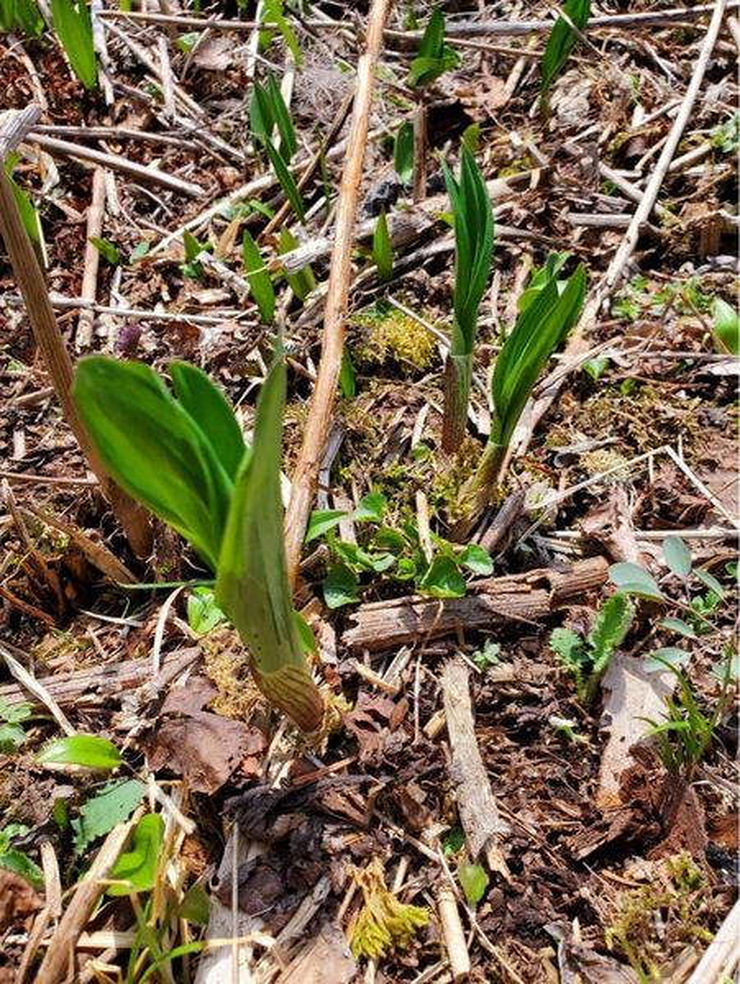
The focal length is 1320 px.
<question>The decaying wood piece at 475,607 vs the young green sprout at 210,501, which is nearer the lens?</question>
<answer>The young green sprout.</answer>
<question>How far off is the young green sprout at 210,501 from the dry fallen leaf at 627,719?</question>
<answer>About 23.8 centimeters.</answer>
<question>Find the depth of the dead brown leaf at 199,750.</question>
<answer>About 57.0 centimeters.</answer>
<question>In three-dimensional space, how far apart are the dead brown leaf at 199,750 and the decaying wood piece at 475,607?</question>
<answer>About 14.7 centimeters.</answer>
